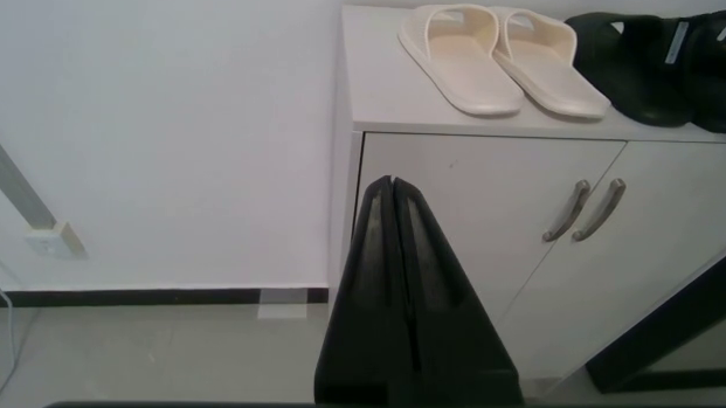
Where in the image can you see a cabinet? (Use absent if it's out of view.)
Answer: (457,214)
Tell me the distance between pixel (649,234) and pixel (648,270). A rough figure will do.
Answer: The actual distance between pixel (649,234) and pixel (648,270) is close to 3 in.
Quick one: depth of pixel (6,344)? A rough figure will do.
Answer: The estimated depth of pixel (6,344) from the camera is 27 in.
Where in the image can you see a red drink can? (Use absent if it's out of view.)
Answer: absent
